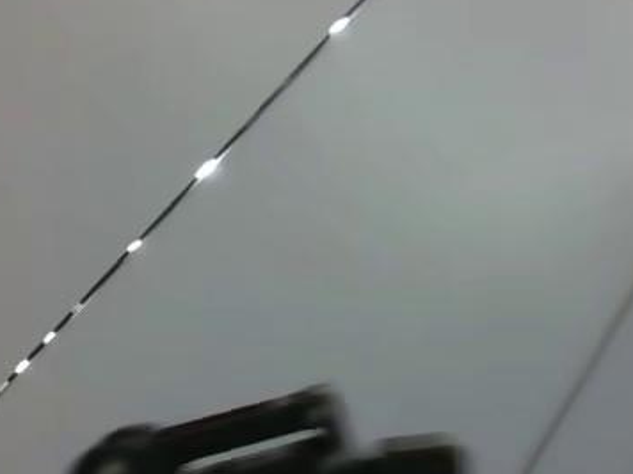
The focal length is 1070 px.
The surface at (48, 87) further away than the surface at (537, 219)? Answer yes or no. no
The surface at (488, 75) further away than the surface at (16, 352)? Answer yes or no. yes
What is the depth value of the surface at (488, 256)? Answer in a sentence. I'd estimate 35.0 inches.
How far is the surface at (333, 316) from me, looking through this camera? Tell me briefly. About 32.8 inches.
